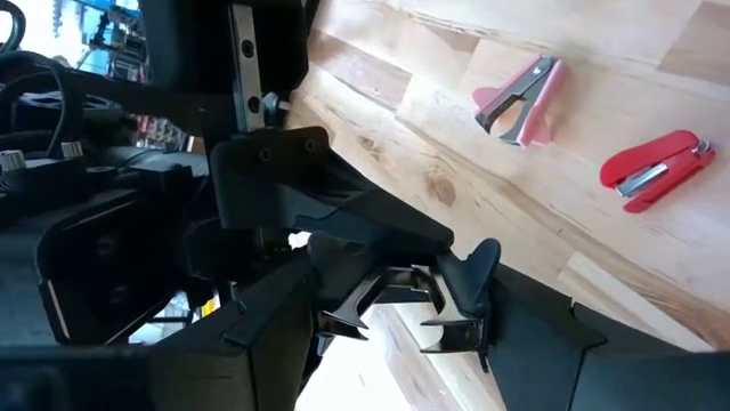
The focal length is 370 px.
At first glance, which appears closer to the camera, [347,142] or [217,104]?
[217,104]

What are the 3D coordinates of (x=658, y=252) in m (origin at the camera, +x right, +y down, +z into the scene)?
(0.138, 0.021, 0.173)

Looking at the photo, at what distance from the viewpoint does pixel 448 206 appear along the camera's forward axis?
0.302 metres

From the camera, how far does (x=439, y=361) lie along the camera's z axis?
28.6cm

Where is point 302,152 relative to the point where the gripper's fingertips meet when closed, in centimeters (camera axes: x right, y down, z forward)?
(-3.6, -4.2, 4.0)

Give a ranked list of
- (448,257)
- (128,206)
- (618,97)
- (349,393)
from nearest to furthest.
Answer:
(448,257) → (128,206) → (618,97) → (349,393)

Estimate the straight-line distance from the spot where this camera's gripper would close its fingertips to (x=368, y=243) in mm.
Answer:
18

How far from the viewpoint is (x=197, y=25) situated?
0.128 meters

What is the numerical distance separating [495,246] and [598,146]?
14.9 cm

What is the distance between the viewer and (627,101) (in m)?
0.194

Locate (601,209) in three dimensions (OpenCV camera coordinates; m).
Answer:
(0.126, 0.000, 0.198)

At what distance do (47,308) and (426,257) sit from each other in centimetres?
12.3

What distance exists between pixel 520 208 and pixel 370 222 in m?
0.157

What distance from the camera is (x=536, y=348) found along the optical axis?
7.2 cm

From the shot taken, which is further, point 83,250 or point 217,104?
point 217,104

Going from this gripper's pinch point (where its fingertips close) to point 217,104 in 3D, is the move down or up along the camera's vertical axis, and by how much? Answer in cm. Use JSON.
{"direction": "up", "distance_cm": 6.1}

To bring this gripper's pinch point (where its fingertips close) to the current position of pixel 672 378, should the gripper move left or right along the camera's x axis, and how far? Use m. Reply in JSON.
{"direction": "right", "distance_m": 0.026}

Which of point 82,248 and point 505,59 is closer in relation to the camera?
point 82,248

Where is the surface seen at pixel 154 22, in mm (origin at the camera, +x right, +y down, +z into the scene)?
(-76, -66, 130)

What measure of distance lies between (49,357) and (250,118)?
4.77 inches

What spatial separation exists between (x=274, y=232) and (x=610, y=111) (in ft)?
0.622

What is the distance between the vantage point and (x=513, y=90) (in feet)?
0.801

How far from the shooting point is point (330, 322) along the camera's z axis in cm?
10.5

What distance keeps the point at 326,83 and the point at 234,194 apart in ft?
1.562

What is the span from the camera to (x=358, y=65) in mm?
479

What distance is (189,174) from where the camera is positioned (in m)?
0.161

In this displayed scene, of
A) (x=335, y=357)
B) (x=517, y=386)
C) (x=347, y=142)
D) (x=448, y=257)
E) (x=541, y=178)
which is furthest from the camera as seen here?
(x=347, y=142)
